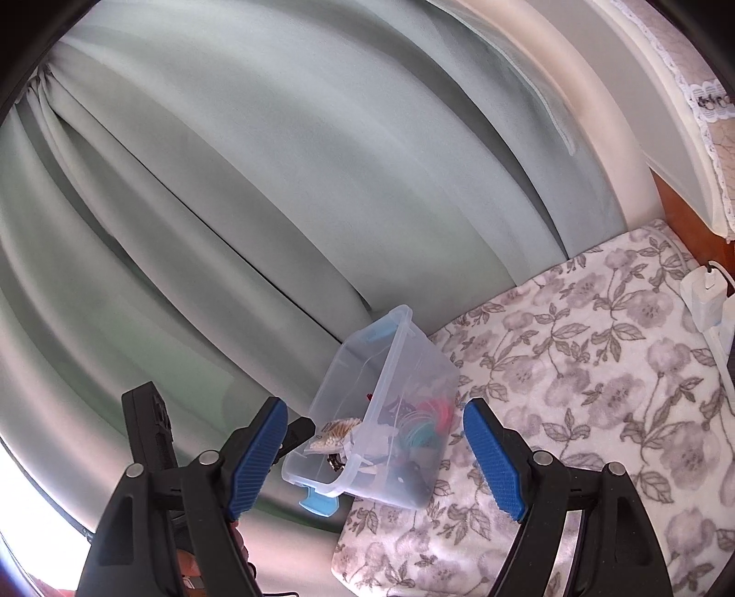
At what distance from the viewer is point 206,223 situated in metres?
0.485

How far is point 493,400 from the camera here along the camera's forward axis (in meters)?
0.385

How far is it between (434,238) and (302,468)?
17.52 inches

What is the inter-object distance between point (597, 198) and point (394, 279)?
39.7cm

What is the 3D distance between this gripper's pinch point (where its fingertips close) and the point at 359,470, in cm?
20.5

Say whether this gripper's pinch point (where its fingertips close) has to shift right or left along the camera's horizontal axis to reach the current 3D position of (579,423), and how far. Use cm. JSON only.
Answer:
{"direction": "right", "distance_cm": 23.7}

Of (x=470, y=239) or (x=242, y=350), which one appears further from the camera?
(x=242, y=350)

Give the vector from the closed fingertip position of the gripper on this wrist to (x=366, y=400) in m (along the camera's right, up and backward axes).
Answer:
(-0.014, -0.122, -0.430)

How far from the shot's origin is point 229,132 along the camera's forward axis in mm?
343

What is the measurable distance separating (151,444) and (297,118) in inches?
17.17

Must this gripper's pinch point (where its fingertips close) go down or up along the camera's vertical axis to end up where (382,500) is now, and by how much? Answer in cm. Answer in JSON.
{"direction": "down", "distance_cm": 19.5}

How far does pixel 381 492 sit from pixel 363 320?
37.3 centimetres

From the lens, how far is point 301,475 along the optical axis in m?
0.404

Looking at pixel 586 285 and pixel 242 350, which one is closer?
pixel 586 285

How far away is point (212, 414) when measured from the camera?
49.2 cm

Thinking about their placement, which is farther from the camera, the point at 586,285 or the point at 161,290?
the point at 161,290

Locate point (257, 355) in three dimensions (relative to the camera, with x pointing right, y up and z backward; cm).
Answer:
(-22.1, -6.3, -50.3)

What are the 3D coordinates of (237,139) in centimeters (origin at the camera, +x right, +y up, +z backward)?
(-22.4, 30.2, -35.2)

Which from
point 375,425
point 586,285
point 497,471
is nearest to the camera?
point 497,471

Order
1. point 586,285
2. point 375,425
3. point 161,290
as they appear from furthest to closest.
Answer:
1. point 161,290
2. point 586,285
3. point 375,425

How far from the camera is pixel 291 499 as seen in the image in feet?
1.427

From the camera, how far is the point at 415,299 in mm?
556

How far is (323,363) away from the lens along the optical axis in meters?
0.580

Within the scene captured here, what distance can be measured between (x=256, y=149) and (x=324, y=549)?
0.714 m

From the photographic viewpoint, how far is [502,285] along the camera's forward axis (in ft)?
1.603

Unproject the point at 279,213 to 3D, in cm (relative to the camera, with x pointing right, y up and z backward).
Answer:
(-17.9, 20.8, -48.7)

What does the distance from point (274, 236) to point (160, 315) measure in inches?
11.28
